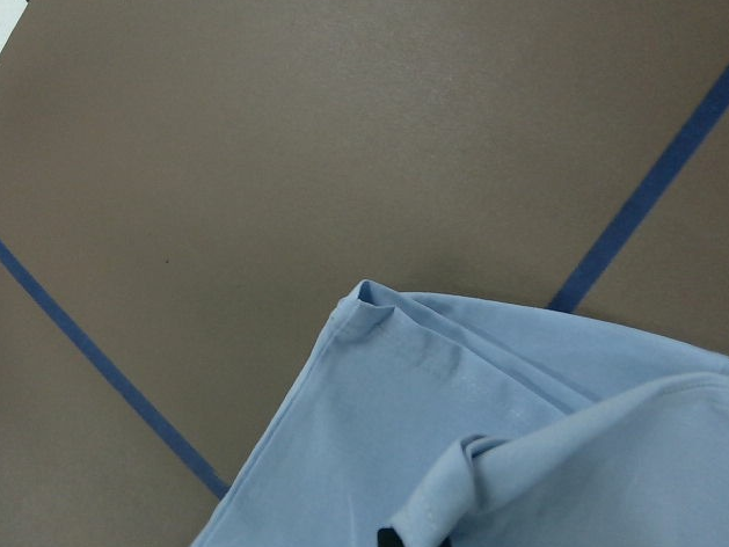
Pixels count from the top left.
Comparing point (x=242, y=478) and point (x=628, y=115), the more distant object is point (x=242, y=478).
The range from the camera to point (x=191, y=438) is 12 inches.
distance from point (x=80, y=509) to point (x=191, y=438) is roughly 4 inches
